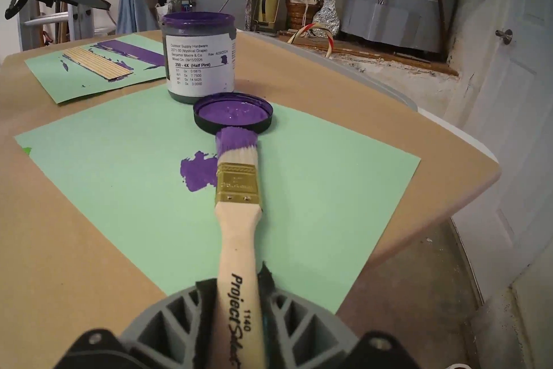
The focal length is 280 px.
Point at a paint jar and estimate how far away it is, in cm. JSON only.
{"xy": [198, 39], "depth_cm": 23.3}
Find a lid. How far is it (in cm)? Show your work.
Location: (223, 110)
Edges: (194, 114), (273, 112)
Size in the image = √((273 - 194)² + (114 - 112)²) = 79 px
Real size ≈ 7.2 cm
Depth = focal length · real size / size in the image = 280 · 7.2 / 79 = 25.5 cm
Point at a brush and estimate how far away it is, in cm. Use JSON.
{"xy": [236, 347], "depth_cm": 9.6}
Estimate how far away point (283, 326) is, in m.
0.085
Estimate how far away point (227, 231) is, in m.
0.138
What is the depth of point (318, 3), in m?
1.441
